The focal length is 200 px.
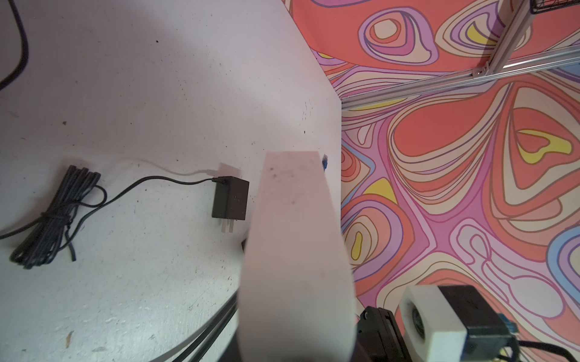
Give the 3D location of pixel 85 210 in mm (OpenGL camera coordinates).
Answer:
(-156, -23, -153)

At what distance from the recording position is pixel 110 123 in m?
0.167

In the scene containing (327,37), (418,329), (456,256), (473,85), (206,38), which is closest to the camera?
(418,329)

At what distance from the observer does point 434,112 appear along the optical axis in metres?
0.680

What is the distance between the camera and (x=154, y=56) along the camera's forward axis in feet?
0.654

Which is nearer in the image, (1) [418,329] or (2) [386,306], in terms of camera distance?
(1) [418,329]

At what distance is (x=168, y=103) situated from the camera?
20.9 cm

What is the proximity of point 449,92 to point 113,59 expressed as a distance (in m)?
0.853

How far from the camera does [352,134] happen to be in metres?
0.813

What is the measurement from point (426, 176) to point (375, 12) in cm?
47.1

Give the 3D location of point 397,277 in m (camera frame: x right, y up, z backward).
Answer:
(0.341, -0.301, -0.657)

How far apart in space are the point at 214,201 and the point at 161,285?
9.5cm

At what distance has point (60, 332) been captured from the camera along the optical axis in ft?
0.461

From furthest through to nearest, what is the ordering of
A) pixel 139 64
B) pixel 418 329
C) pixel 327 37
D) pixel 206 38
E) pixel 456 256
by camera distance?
pixel 456 256 > pixel 327 37 > pixel 206 38 > pixel 139 64 > pixel 418 329

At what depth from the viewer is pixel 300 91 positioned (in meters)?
0.477

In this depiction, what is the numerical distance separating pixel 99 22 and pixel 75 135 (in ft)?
0.295

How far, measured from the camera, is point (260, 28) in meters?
0.352

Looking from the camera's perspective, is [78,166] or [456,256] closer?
[78,166]

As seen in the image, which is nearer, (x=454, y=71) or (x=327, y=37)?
(x=327, y=37)

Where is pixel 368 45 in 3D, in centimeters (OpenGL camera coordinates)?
(21.6, 34.9, -57.1)

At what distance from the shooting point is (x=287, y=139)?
42.0 cm

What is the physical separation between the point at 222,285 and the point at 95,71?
24.2 centimetres

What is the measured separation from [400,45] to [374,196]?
0.444m
